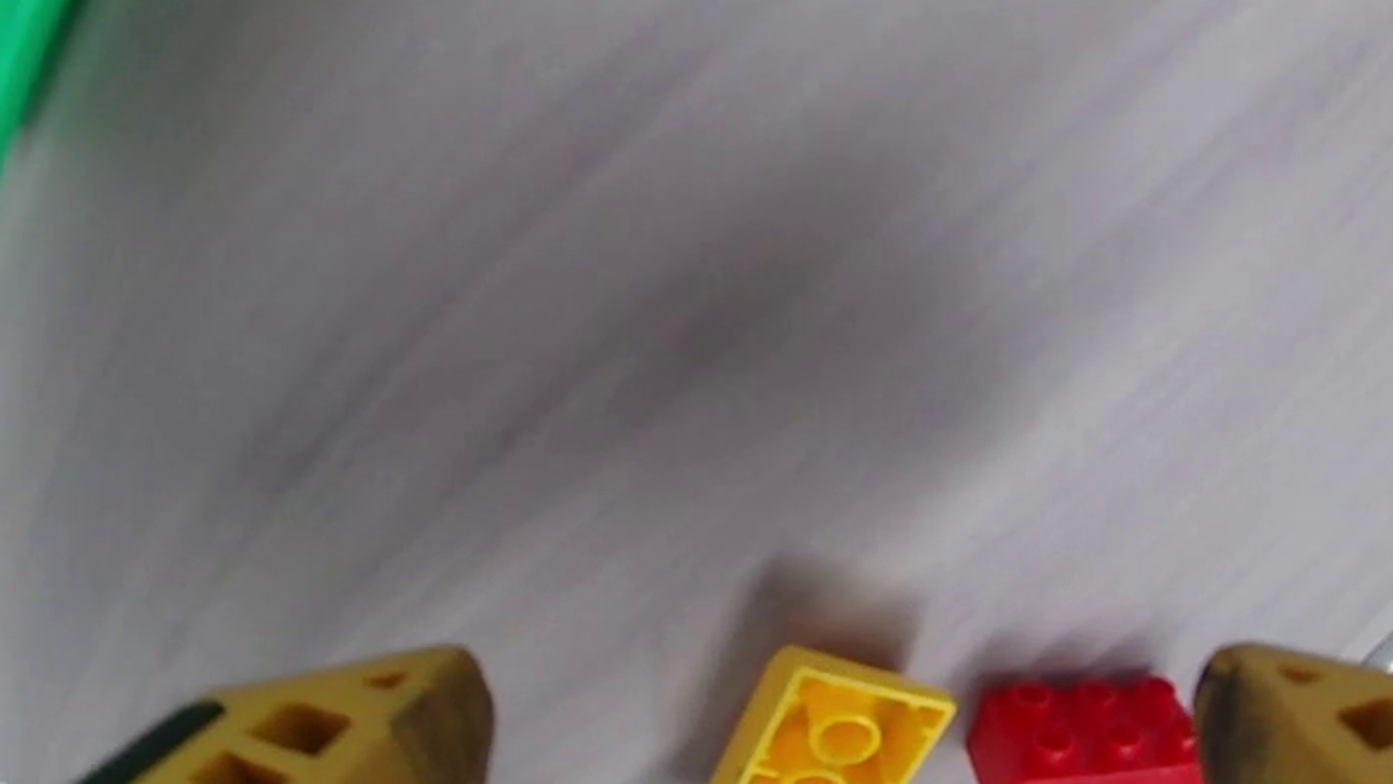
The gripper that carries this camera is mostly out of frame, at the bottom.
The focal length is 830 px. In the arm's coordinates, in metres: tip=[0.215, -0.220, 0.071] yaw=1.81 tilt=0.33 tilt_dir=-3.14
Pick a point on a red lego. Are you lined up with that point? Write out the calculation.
Red lego: pixel (1083, 755)
Where the gripper would land: (807, 523)
Gap right in the image ≈ 0.053 m
Gap up in the image ≈ -0.046 m
Image right, in the arm's axes = (cos(yaw), sin(yaw)) = (cos(1.81), sin(1.81)) = (-0.237, 0.972)
Image up, in the arm's axes = (-sin(yaw), cos(yaw)) = (-0.972, -0.237)
Move = gap right * image right + gap up * image up = 0.053 * (-0.237, 0.972) + (-0.046) * (-0.972, -0.237) = (0.032, 0.062) m
Goal = tip + move = (0.215, -0.220) + (0.032, 0.062) = (0.247, -0.158) m
Distance to move = sqrt(0.032^2 + 0.062^2) = 0.070 m
Lined up (within 0.02 m)? 0.070 >= 0.02, so no
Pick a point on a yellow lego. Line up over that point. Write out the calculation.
Yellow lego: pixel (824, 769)
Where the gripper would land: (807, 523)
Gap right in the image ≈ 0.002 m
Gap up in the image ≈ -0.044 m
Image right, in the arm's axes = (cos(yaw), sin(yaw)) = (cos(1.81), sin(1.81)) = (-0.237, 0.972)
Image up, in the arm's axes = (-sin(yaw), cos(yaw)) = (-0.972, -0.237)
Move = gap right * image right + gap up * image up = 0.002 * (-0.237, 0.972) + (-0.044) * (-0.972, -0.237) = (0.042, 0.012) m
Goal = tip + move = (0.215, -0.220) + (0.042, 0.012) = (0.257, -0.208) m
Distance to move = sqrt(0.042^2 + 0.012^2) = 0.044 m
Lined up already (within 0.02 m)? 0.044 >= 0.02, so no
